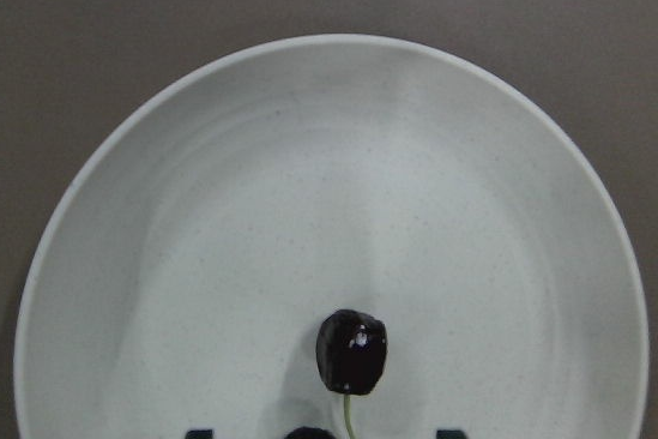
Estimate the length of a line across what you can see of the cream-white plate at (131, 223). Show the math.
True size ≈ 18.3 cm
Opposite edges: (42, 236), (628, 236)
Size in the image = 628 − 42 = 586 px
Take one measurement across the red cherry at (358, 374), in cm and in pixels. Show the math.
True size ≈ 2.0 cm
Opposite edges: (319, 374), (381, 374)
Size in the image = 381 − 319 = 62 px
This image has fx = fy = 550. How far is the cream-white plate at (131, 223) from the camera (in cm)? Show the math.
Depth = focal length × true size / size in the image = 550 × 18.3 / 586 = 17.2 cm
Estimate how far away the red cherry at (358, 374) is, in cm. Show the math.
Depth = focal length × true size / size in the image = 550 × 2.0 / 62 = 17.7 cm
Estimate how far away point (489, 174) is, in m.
0.196
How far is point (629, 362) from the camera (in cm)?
18.1
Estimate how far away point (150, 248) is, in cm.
18.6
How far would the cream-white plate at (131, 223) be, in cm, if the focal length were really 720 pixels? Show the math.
Depth = focal length × true size / size in the image = 720 × 18.3 / 586 = 22.5 cm
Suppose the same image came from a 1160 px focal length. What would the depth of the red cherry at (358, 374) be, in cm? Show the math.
Depth = focal length × true size / size in the image = 1160 × 2.0 / 62 = 37.4 cm
